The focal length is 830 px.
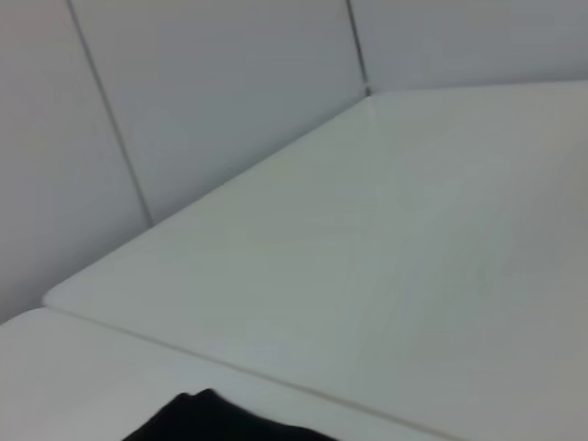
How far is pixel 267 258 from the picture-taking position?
2.610 ft

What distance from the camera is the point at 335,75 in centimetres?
115.8

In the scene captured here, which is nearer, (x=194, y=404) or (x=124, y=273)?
(x=194, y=404)

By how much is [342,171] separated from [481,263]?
1.033 ft

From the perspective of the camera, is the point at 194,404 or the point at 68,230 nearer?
the point at 194,404

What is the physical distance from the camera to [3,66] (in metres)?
0.852

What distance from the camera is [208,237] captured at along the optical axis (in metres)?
0.892

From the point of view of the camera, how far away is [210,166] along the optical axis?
3.426ft

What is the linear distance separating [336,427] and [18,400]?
29.7 cm

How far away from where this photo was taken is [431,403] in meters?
0.524

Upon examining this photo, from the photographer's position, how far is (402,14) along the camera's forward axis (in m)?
1.100

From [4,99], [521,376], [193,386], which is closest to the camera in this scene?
[521,376]

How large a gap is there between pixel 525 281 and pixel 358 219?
22.5cm

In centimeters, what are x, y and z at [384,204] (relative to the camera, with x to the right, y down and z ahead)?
(9.0, -1.6, 83.5)

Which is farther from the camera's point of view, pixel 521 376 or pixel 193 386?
pixel 193 386

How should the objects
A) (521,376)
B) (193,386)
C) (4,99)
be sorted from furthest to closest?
(4,99) → (193,386) → (521,376)

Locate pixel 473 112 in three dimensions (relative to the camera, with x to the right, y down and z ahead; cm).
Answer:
(21.3, -12.9, 101.7)

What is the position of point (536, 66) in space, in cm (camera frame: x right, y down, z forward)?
(28.6, -18.1, 101.9)

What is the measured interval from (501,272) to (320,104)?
1.812 feet

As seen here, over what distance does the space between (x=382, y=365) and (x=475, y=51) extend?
59.6 cm

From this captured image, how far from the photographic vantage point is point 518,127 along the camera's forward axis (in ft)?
3.035

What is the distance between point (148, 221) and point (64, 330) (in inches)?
9.67

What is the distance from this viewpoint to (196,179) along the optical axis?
103.5 centimetres
